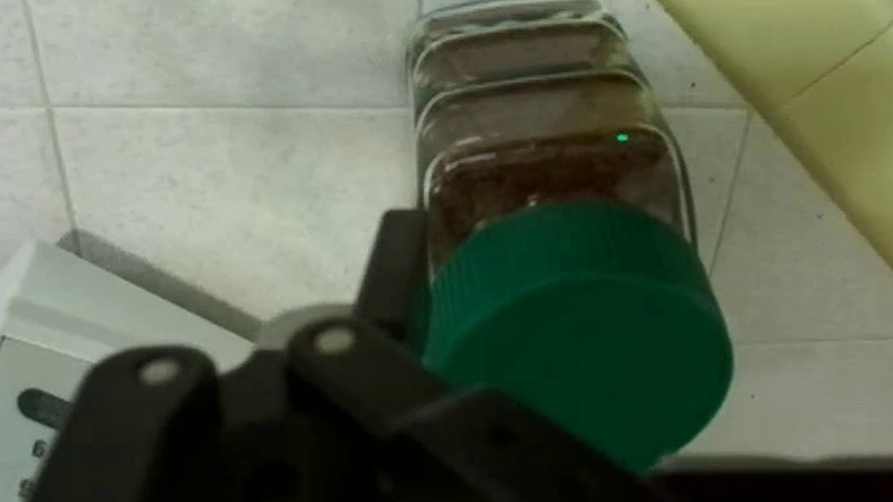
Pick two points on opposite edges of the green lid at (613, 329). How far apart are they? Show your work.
Physical span ≈ 6.5 cm
Edge pixels: (454, 254), (730, 385)
Span in the image = sqrt((730 - 454)^2 + (385 - 254)^2) = 306 px
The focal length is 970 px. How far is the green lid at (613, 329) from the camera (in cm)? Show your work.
Depth = focal length * physical span / span in the image = 970 * 6.5 / 306 = 20.6 cm
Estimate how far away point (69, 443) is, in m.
0.10
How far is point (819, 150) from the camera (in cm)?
31.9
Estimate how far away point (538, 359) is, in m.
0.20
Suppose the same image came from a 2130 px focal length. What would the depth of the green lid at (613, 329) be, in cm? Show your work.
Depth = focal length * physical span / span in the image = 2130 * 6.5 / 306 = 45.2 cm
